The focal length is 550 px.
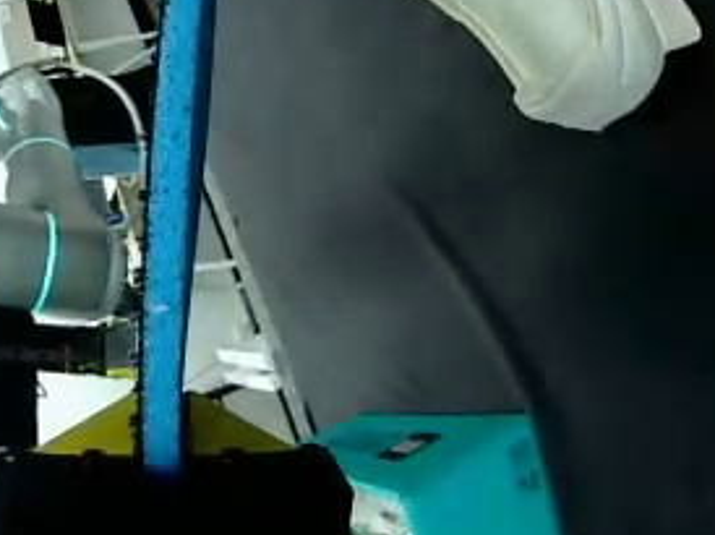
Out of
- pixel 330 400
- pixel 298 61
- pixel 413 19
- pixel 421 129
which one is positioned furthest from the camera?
pixel 330 400

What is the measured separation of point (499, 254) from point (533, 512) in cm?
23.2

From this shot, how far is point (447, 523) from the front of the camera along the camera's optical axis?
41.0cm

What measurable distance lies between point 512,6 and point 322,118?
0.38 metres

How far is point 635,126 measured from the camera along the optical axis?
0.30 metres

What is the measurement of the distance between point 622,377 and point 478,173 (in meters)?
0.20

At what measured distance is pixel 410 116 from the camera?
0.49m

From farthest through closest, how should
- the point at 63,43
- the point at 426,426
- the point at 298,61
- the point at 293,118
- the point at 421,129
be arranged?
the point at 63,43, the point at 293,118, the point at 298,61, the point at 426,426, the point at 421,129

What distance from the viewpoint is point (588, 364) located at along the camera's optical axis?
0.39 metres

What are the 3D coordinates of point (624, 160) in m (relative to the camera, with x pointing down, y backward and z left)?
(-0.057, -0.319, -0.176)

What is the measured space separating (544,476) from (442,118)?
0.33 metres

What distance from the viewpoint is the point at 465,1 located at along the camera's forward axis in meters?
0.27

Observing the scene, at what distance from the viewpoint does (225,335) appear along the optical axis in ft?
10.41

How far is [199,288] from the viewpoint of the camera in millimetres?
3145

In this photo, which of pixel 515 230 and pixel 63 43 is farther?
pixel 63 43

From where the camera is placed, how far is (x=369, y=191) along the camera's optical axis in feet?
1.92

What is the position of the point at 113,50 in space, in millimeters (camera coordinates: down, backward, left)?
(-1351, -2984, 1471)

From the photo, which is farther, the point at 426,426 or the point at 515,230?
the point at 426,426

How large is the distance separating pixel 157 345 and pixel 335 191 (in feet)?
1.91

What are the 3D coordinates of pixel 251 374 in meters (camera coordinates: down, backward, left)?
(0.531, -2.663, 0.499)

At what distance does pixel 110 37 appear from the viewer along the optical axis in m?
3.26

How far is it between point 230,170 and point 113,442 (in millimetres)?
903

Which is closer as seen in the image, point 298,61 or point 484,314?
point 484,314
